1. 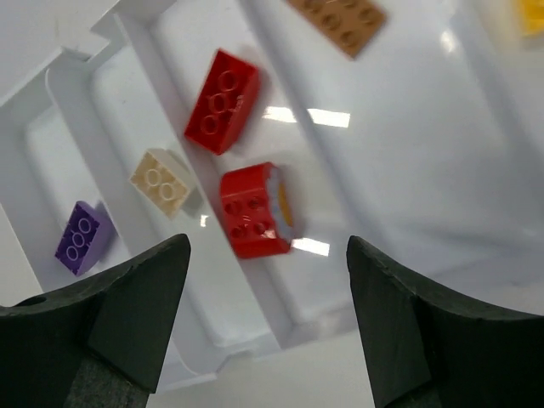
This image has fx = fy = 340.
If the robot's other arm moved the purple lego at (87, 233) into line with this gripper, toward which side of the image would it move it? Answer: right
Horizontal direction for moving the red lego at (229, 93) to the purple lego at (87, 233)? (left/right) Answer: left
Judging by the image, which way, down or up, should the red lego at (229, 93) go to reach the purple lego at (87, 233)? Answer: down
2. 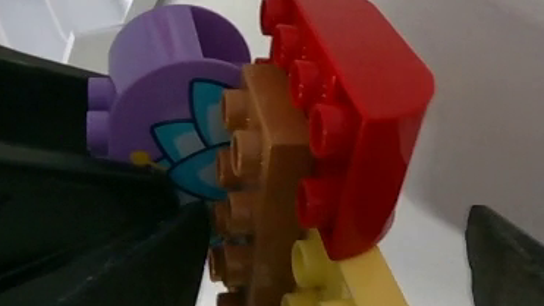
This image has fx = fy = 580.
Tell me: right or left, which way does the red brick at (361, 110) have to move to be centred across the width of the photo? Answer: left
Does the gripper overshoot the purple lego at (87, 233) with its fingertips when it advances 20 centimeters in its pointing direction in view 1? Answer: Yes.
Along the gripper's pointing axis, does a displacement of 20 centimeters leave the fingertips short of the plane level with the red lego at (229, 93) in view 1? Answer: No.
